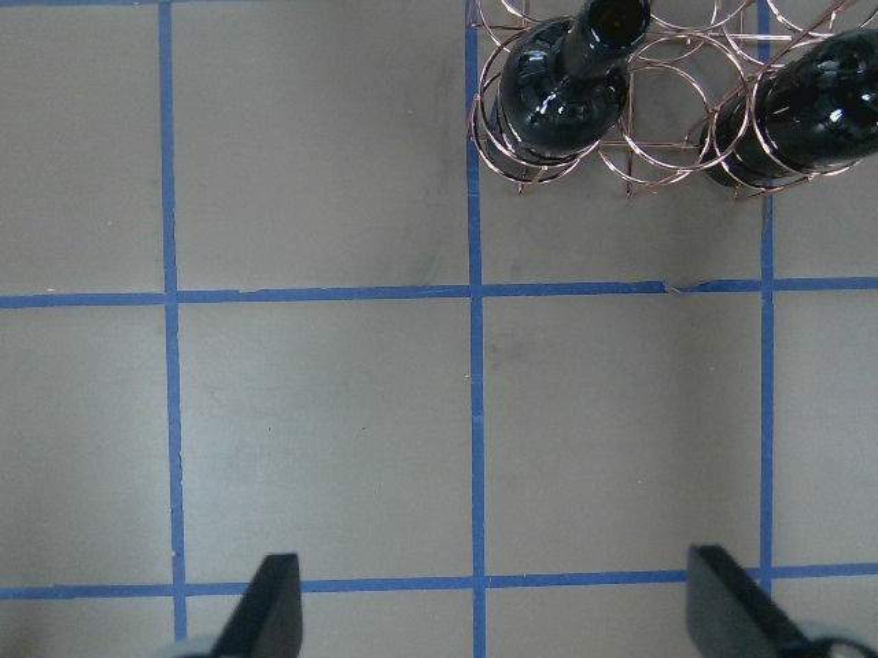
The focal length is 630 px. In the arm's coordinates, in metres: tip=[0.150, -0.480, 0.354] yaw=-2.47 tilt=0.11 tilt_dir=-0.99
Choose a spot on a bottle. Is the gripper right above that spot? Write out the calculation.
Bottle: at (563, 95)
Where the gripper would land: (454, 408)
Error right in the picture ≈ 0.053 m
Error up in the picture ≈ 0.181 m
Picture right, in the arm's axes = (cos(yaw), sin(yaw)) = (cos(-2.47), sin(-2.47)) = (-0.783, -0.622)
Picture up, in the arm's axes = (-sin(yaw), cos(yaw)) = (0.622, -0.783)
Move = error right · picture right + error up · picture up = 0.053 · (-0.783, -0.622) + 0.181 · (0.622, -0.783) = (0.071, -0.175) m
Goal = tip + move = (0.150, -0.480) + (0.071, -0.175) = (0.221, -0.655) m
Distance to move = √(0.071² + (-0.175)²) = 0.189 m
Lined up (within 0.02 m)? 0.189 ≥ 0.02, so no
